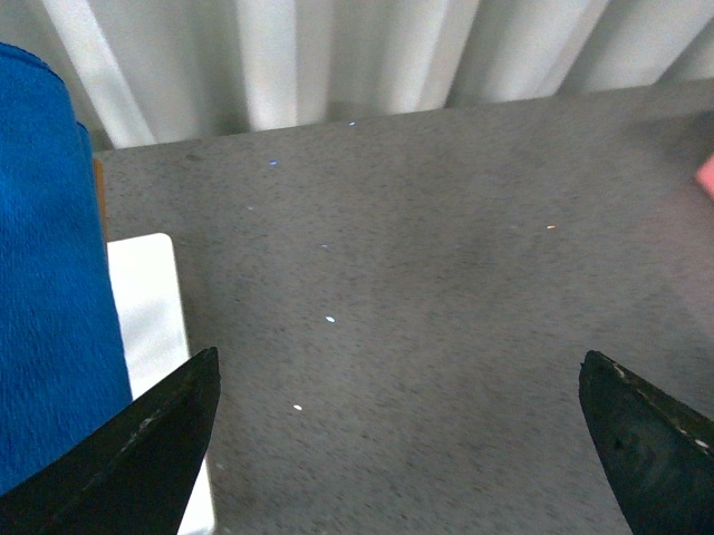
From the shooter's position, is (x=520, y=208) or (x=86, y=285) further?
(x=520, y=208)

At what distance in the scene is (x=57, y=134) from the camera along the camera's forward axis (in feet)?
0.773

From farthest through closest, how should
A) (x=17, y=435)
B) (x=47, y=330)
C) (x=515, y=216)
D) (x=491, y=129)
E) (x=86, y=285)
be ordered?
1. (x=491, y=129)
2. (x=515, y=216)
3. (x=86, y=285)
4. (x=47, y=330)
5. (x=17, y=435)

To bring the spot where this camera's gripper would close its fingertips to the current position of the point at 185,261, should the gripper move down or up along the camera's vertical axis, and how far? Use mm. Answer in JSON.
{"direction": "up", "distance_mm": 32}

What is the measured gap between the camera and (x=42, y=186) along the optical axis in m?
0.214

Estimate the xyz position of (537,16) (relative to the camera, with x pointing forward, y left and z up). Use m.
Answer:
(0.456, -0.187, 0.266)

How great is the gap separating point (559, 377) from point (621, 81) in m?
0.447

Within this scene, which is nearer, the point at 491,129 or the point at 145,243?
the point at 145,243

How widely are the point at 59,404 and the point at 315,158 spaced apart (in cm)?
34.6

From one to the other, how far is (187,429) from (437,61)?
460 millimetres

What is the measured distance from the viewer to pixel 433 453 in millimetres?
324

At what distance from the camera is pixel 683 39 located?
55.0 centimetres

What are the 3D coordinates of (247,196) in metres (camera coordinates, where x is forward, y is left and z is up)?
(0.428, 0.105, 0.074)

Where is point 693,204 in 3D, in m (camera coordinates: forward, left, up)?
(0.494, -0.378, 0.078)

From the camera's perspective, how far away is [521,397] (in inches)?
13.91

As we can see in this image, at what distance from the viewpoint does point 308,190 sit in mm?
441

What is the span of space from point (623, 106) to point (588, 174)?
0.505 ft

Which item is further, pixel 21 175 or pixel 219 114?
pixel 219 114

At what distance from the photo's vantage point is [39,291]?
19.0 centimetres

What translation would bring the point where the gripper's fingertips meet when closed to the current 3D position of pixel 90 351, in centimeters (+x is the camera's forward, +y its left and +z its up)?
(9.2, 12.5, -1.3)

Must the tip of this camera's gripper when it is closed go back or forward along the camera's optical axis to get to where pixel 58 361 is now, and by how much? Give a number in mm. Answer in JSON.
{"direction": "forward", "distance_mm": 80}

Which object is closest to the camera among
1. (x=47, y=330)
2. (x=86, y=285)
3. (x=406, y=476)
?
(x=47, y=330)

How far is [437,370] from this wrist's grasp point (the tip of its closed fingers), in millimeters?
267

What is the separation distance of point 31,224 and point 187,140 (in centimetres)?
28.2

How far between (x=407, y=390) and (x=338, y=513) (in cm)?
10.0

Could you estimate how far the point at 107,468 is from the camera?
0.209 ft

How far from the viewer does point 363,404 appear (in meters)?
0.336
